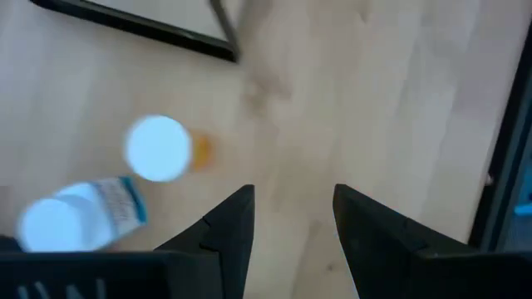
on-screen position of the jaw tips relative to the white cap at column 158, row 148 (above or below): Below.
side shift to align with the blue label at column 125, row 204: 12.7 centimetres left.
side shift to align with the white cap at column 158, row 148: 8.5 centimetres left.
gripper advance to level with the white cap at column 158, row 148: 7.6 centimetres.
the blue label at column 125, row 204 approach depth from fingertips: 9.3 centimetres.
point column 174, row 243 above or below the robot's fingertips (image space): Below.
